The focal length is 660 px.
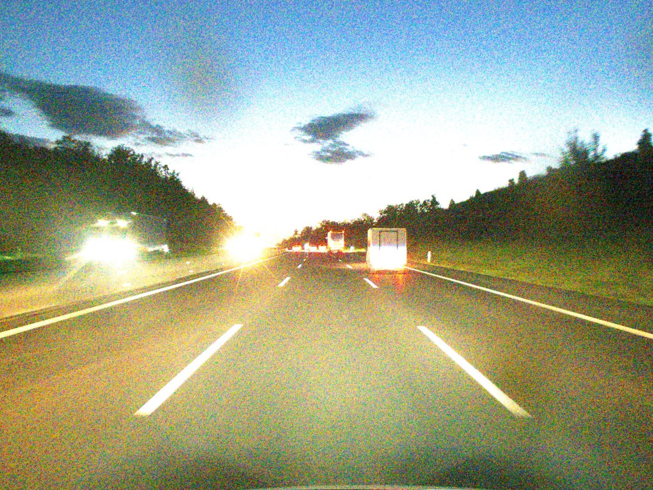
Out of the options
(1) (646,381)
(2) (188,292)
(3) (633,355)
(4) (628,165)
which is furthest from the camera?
(4) (628,165)

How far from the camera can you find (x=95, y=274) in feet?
62.6

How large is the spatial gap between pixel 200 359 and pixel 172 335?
8.07 feet

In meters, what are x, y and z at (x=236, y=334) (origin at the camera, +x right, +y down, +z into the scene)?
(-1.54, 1.46, 11.36)

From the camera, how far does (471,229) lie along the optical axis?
255 ft

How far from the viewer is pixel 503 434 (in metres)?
5.42

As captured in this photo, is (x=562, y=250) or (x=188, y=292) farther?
(x=562, y=250)

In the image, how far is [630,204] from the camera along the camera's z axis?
35326 mm

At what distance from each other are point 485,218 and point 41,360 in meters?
73.1

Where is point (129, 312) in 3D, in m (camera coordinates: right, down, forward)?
(-4.28, 1.40, 14.47)

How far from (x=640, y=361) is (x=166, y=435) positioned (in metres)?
6.35

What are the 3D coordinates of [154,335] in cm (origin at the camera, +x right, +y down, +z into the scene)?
(-288, 144, 1113)

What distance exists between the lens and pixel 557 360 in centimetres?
884

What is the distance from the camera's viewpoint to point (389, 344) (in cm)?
1021

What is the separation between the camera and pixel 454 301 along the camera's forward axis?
17.7m

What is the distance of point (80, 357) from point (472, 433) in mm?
5772

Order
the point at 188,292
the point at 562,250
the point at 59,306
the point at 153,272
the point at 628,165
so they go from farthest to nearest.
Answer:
the point at 628,165 → the point at 562,250 → the point at 153,272 → the point at 188,292 → the point at 59,306

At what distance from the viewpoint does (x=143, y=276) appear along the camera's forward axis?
23.8 meters

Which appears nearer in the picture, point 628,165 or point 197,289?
point 197,289

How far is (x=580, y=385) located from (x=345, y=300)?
11.3m

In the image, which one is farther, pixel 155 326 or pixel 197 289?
pixel 197 289

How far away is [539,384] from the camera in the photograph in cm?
738

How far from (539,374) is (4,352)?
713 centimetres
